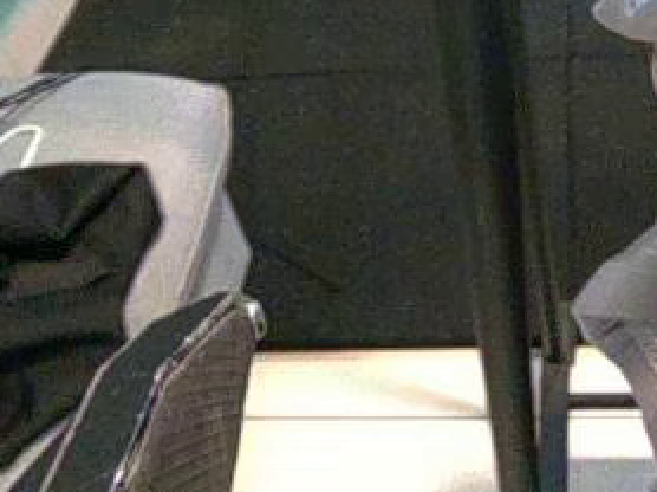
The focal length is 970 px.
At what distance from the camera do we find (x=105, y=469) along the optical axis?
8.2 cm

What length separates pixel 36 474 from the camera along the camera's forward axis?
8.5cm

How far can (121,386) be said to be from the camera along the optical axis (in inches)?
3.61

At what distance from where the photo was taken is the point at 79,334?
0.597 metres

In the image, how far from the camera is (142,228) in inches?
24.98

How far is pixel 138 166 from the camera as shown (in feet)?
2.174

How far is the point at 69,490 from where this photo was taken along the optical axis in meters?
0.082

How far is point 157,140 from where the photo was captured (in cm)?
69.5

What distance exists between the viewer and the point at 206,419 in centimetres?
9.7
